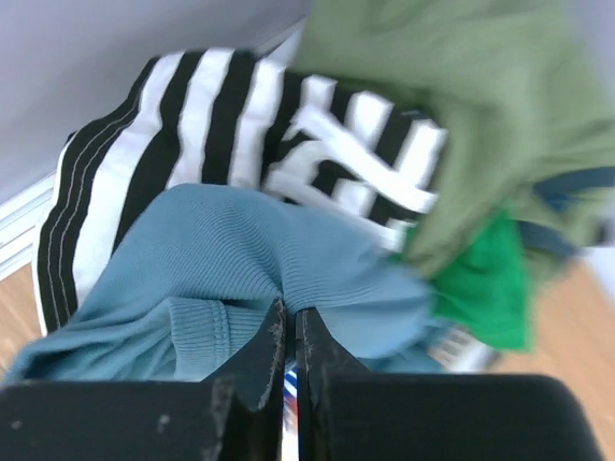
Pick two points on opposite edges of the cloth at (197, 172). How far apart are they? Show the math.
Actual size ≈ 22.1 cm
Edges: (52, 206), (428, 119)
Size in pixels = √((428 - 52)² + (206 - 119)²) = 386 px
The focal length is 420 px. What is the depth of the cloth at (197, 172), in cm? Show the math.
Depth = focal length · actual size / size in pixels = 420 · 22.1 / 386 = 24.0 cm
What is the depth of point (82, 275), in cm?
23.8
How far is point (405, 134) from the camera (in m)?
0.238
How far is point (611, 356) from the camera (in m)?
0.479
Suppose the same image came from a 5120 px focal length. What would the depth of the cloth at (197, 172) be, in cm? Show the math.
Depth = focal length · actual size / size in pixels = 5120 · 22.1 / 386 = 293.1 cm
